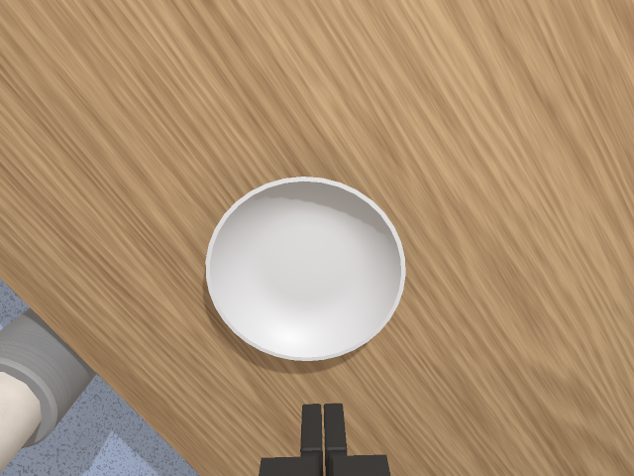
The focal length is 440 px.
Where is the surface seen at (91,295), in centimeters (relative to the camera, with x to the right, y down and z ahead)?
(-17.2, 4.4, 33.5)

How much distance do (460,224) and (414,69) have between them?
0.366 ft

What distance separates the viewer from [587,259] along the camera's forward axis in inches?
12.73

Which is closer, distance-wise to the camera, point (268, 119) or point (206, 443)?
point (268, 119)

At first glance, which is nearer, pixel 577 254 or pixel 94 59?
pixel 94 59

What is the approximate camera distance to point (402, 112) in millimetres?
290

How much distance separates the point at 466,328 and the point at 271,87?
0.757ft

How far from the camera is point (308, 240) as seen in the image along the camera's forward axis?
31.5 cm

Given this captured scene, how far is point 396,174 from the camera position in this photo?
0.996ft

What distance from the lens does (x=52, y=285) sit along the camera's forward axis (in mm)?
332

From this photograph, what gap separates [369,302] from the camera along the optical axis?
32.2cm

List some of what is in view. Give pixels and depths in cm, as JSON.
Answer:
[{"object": "bowl", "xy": [305, 269], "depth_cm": 32.3}]

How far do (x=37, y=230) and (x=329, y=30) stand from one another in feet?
0.817

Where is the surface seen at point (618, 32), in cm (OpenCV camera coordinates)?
(18.9, -12.9, 27.4)

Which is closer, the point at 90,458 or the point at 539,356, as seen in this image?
the point at 539,356

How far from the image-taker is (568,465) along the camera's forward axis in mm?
387

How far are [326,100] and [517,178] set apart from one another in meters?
0.143

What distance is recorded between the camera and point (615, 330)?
343 mm
